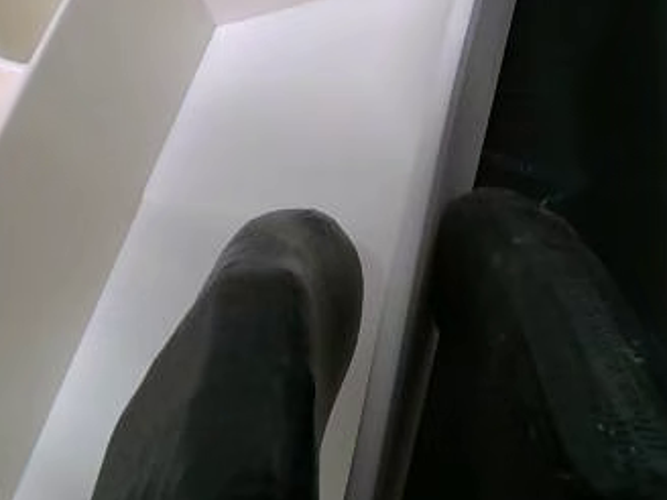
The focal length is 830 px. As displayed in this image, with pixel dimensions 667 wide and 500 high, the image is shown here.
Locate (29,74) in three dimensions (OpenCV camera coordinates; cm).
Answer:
(-4.5, -2.6, 11.9)

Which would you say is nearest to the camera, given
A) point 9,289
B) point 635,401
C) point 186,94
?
point 635,401

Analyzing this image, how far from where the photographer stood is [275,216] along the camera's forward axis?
0.291 feet

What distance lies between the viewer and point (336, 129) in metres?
0.14

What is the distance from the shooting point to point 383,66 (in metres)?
0.14

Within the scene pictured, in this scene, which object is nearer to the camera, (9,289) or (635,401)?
(635,401)

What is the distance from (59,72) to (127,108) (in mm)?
16

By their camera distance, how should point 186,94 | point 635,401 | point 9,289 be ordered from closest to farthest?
point 635,401
point 9,289
point 186,94

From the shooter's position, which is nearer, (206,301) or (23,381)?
(206,301)

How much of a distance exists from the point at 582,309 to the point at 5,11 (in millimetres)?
130

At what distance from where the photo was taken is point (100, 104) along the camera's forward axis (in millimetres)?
133

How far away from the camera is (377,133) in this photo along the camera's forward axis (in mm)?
132

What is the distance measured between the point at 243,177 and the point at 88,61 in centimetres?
3.1

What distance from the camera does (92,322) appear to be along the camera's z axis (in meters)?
0.13

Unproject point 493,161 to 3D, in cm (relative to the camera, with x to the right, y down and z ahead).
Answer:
(2.5, -1.4, 12.8)

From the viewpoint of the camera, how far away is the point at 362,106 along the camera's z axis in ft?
0.45

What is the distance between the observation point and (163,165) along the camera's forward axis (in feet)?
0.47

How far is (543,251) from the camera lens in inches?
3.04

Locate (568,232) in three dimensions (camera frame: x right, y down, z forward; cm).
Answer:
(2.4, -0.2, 8.6)

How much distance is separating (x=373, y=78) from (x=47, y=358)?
6.9 centimetres

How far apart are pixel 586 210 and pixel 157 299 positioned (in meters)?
0.07

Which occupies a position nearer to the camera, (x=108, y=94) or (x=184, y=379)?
(x=184, y=379)

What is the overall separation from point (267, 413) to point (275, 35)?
0.347 ft
